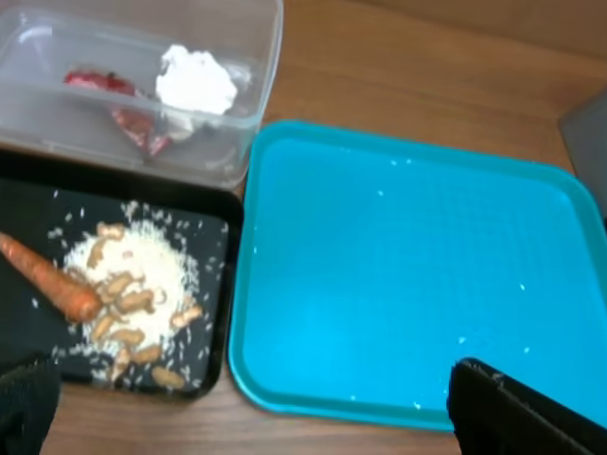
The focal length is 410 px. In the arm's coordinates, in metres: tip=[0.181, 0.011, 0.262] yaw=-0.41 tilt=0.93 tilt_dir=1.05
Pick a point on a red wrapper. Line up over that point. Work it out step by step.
Red wrapper: pixel (137, 121)
Where the gripper would land: (199, 417)
Offset right in the image ≈ -0.083 m
Offset up in the image ≈ 0.267 m
Image right, in the arm's axes = (cos(yaw), sin(yaw)) = (cos(-0.41), sin(-0.41)) = (0.917, -0.399)
Image up, in the arm's axes = (-sin(yaw), cos(yaw)) = (0.399, 0.917)
Move = offset right × image right + offset up × image up = -0.083 × (0.917, -0.399) + 0.267 × (0.399, 0.917) = (0.030, 0.278) m
Goal = tip + move = (0.181, 0.011) + (0.030, 0.278) = (0.211, 0.289) m
Length of the move = √(0.030² + 0.278²) = 0.280 m
Lined up before moving (within 0.02 m)? 0.280 ≥ 0.02, so no
